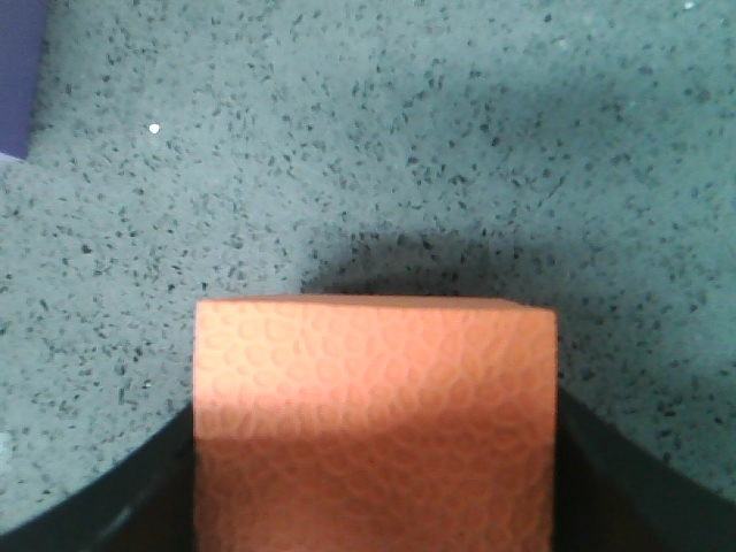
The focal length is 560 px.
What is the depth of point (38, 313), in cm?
17.6
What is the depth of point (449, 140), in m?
0.16
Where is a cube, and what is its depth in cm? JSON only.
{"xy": [374, 420], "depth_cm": 8.8}
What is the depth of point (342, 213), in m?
0.17
